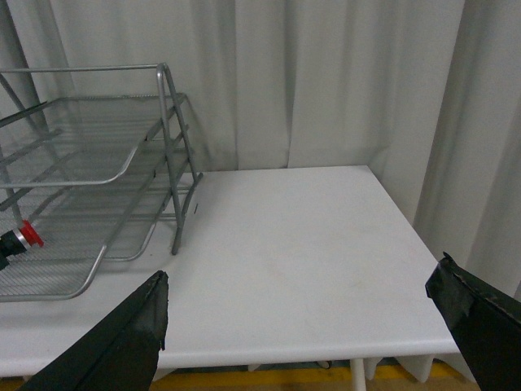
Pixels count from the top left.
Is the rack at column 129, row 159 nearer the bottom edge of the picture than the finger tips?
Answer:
No.
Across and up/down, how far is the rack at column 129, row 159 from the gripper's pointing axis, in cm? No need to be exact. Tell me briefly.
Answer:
Shift 18 cm to the left and 9 cm down.
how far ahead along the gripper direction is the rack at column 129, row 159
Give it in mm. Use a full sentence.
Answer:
Along where the gripper points, the separation between its tips and the rack at column 129, row 159 is 306 mm.
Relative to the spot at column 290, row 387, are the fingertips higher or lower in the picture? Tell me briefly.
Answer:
In the picture, the fingertips appear higher than the spot at column 290, row 387.
